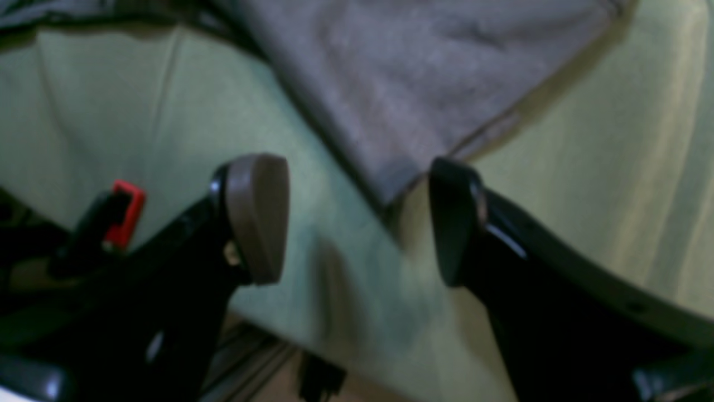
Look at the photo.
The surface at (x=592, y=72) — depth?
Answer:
5.1 in or so.
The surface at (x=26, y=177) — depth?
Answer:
7.5 in or so.
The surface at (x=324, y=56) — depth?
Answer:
5.9 in or so.
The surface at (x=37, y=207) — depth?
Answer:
7.4 in or so.
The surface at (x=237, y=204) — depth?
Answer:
3.1 in or so.
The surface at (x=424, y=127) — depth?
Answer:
5.6 in or so.
